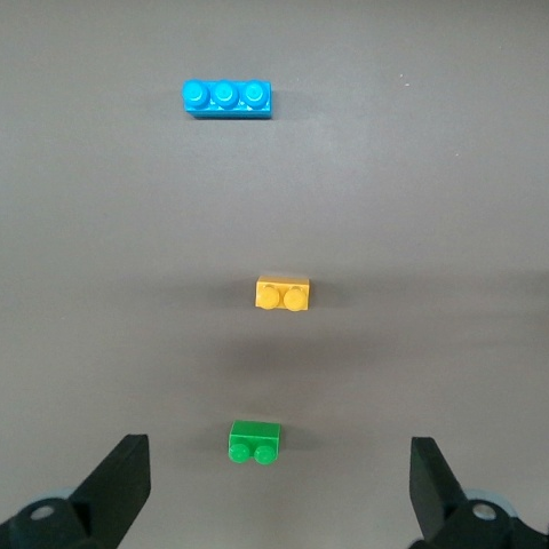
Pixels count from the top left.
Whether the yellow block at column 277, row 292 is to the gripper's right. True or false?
false
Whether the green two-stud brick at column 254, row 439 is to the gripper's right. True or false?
false
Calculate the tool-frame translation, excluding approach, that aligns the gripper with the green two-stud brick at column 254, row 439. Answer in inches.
left: 2.4 and down: 7.0
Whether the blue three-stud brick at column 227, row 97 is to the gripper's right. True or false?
false
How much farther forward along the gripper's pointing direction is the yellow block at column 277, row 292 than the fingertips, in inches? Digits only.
14.1
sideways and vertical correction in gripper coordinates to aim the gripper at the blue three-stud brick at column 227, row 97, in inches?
left: 3.1 and up: 9.0
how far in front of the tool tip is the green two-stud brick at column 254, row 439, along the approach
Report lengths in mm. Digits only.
386
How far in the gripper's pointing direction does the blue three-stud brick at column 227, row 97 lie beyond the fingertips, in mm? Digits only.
333
